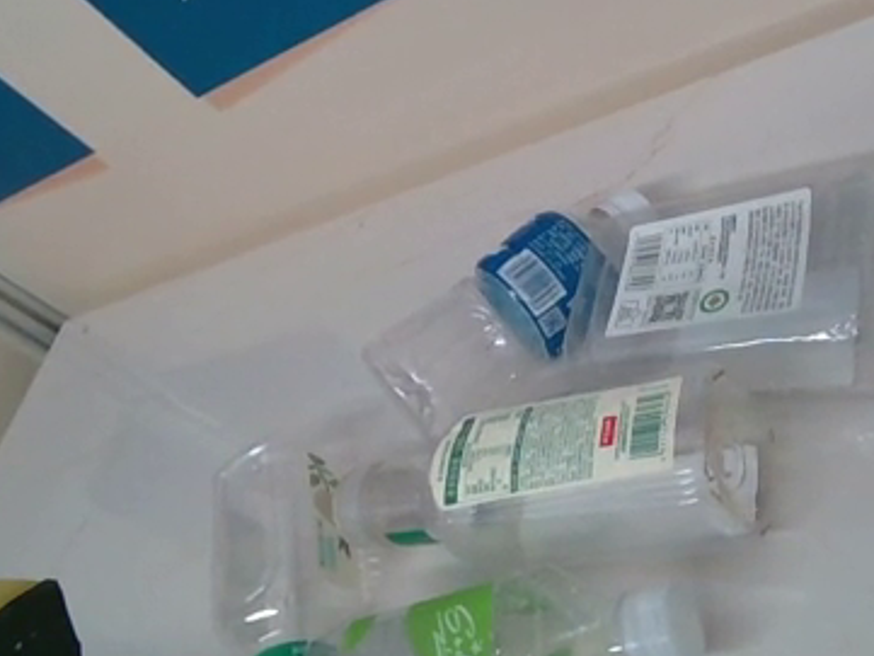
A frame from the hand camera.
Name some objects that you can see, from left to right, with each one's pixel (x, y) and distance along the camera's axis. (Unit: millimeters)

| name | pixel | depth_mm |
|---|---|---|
| clear plastic bottle | [495, 337] | 441 |
| clear plastic bottle | [659, 465] | 327 |

